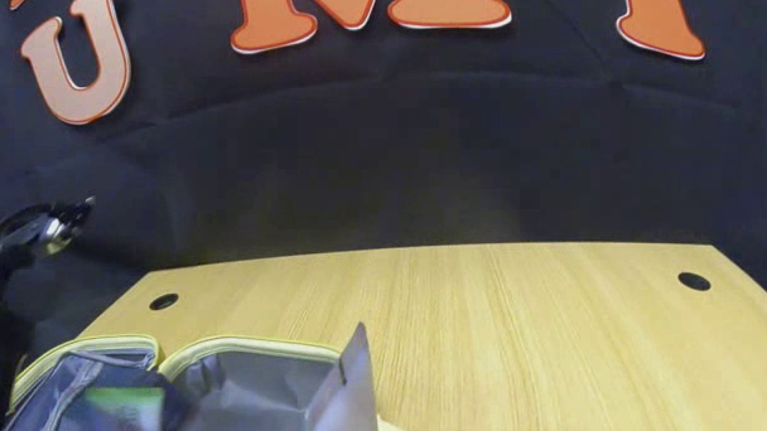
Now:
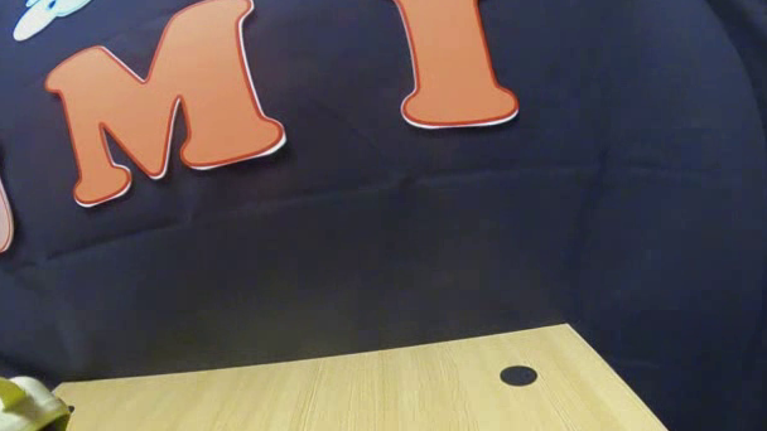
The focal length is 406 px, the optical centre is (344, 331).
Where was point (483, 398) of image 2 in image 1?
[670, 300]
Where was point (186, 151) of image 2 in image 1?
[395, 8]
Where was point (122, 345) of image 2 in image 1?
[254, 222]
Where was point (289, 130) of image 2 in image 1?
[514, 12]
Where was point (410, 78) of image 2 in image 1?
[623, 4]
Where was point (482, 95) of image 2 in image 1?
[678, 34]
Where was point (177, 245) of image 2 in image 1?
[363, 103]
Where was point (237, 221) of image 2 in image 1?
[444, 86]
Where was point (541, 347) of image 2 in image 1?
[701, 260]
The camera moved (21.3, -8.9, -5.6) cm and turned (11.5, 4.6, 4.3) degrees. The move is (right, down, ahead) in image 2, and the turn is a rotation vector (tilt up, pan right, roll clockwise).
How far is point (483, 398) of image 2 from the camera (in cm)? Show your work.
In image 1: (670, 300)
Lens distortion: too large to triangulate
Estimated depth ≈ 49.4 cm
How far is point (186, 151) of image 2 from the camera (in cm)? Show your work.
In image 1: (395, 8)
Lens distortion: too large to triangulate
Estimated depth ≈ 46.8 cm
